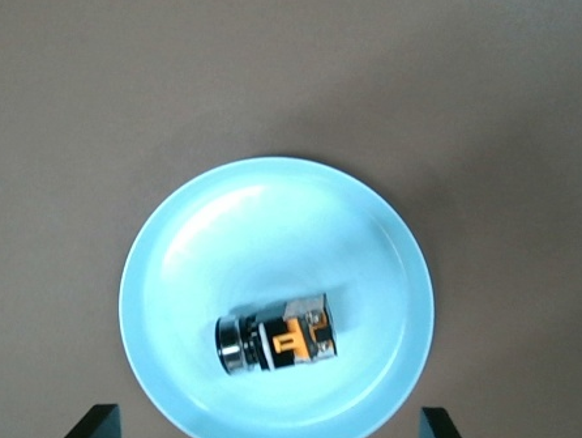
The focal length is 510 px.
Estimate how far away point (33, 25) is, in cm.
29.0
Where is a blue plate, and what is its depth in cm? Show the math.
Position in the image: (259, 232)
Opposite edges: (139, 378), (414, 240)
Apparent span = √((414 − 139)² + (378 − 240)²) = 308 px
Actual span ≈ 18.3 cm
Distance from the camera = focal length × actual span ÷ apparent span = 510 × 18.3 ÷ 308 = 30.3 cm
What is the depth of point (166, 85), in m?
0.294
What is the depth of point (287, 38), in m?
0.288
